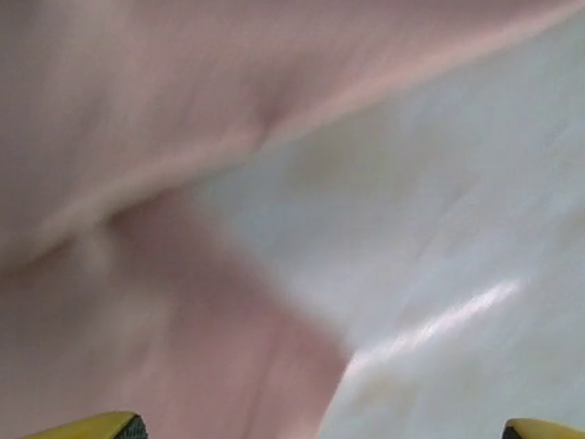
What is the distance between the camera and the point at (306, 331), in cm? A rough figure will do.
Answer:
18
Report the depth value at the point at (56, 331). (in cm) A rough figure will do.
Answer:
16
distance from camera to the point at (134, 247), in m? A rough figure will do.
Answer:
0.16
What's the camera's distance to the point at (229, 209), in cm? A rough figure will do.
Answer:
17
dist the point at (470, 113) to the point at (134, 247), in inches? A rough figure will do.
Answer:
5
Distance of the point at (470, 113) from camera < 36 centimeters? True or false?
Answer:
True
